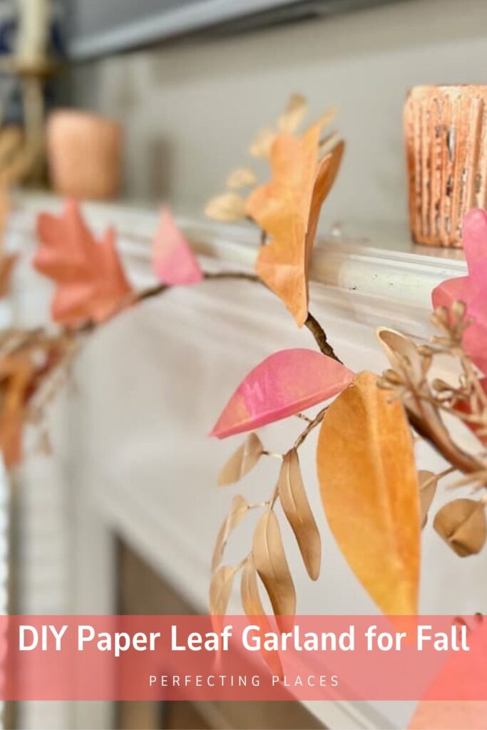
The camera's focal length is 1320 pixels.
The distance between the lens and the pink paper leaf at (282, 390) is 545 millimeters.
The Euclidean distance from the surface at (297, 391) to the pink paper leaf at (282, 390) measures 7 millimeters.
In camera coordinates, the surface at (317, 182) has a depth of 588 millimeters.
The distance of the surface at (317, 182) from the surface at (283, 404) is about 108 millimeters.
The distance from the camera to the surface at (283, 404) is 544 millimeters.
